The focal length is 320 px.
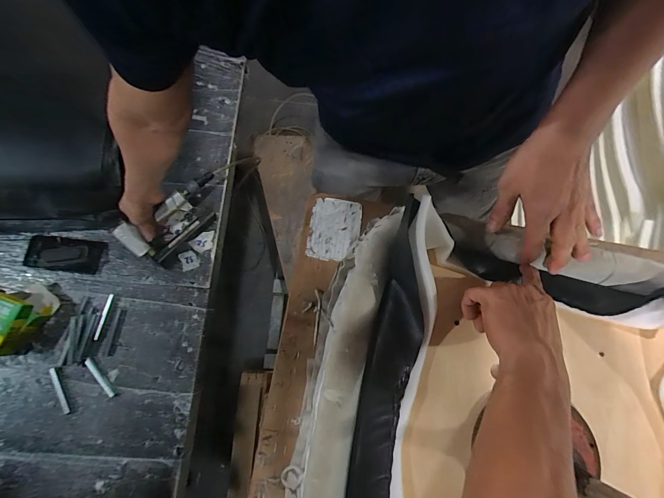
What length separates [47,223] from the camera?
741 mm

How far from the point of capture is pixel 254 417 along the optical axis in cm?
128.3

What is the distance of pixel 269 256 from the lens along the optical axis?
5.009ft

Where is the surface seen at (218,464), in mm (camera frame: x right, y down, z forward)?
(-447, 851, 1270)

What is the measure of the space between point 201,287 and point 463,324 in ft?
1.895

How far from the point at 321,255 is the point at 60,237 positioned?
661 mm

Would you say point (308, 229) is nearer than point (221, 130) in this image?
Yes

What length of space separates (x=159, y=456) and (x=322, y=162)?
0.680m

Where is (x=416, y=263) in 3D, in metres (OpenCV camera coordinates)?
(0.095, 0.016, 0.366)

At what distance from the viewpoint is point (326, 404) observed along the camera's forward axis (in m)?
0.368

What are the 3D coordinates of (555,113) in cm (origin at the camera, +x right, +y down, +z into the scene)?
(23.1, -14.1, 33.3)

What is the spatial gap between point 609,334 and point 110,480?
90.8 cm

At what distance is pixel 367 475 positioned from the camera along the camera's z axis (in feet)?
1.215

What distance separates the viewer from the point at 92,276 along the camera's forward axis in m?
0.736

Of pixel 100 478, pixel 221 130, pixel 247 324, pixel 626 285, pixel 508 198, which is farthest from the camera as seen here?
pixel 247 324

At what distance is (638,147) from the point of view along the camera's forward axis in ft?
2.871

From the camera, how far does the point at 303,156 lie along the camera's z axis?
138.0 cm

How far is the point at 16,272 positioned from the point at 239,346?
0.800 metres

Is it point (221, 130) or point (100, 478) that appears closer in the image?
point (100, 478)

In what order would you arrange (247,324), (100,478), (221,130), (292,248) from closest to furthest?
(100,478)
(221,130)
(292,248)
(247,324)

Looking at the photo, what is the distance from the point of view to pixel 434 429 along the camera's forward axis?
385 mm

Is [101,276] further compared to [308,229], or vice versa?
[101,276]

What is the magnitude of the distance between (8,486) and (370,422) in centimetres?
76.4
